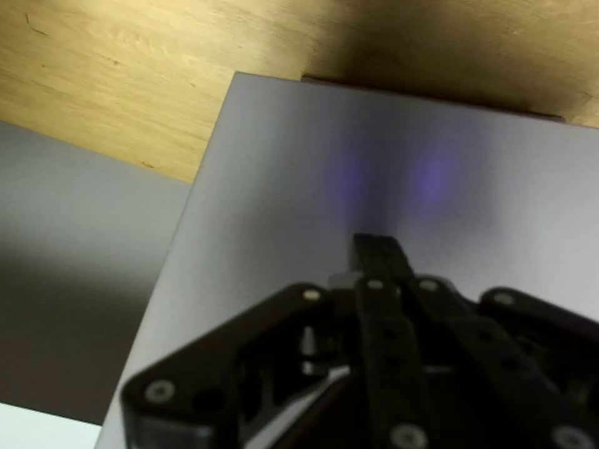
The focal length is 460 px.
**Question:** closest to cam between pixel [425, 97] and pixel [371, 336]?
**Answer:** pixel [371, 336]

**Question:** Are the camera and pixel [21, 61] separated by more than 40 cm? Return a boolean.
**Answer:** true

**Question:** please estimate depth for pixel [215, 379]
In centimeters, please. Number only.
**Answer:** 8.9

